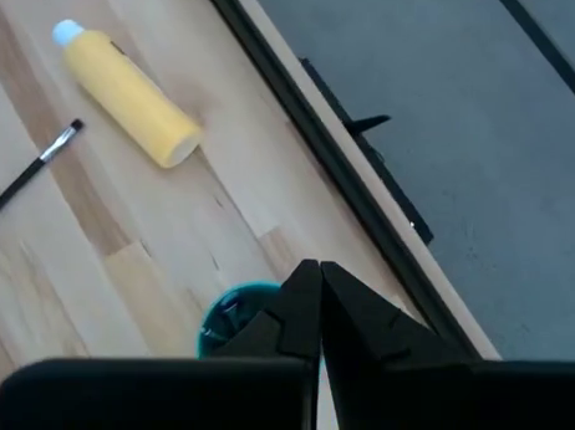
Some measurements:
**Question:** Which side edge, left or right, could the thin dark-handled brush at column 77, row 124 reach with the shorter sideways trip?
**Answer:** Left

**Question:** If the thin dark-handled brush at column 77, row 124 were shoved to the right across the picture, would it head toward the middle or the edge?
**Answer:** The middle

